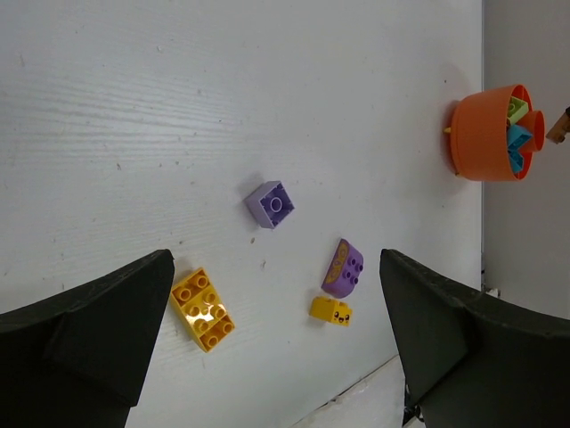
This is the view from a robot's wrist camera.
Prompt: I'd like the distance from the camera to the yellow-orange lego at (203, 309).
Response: about 27.4 cm

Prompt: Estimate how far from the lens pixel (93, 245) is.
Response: about 23.7 cm

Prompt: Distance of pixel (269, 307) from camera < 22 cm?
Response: nope

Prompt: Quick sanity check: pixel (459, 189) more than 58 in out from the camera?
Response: nope

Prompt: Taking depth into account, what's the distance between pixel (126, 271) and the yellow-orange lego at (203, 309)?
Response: about 16.8 cm

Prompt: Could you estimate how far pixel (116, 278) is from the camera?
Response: about 10.8 cm

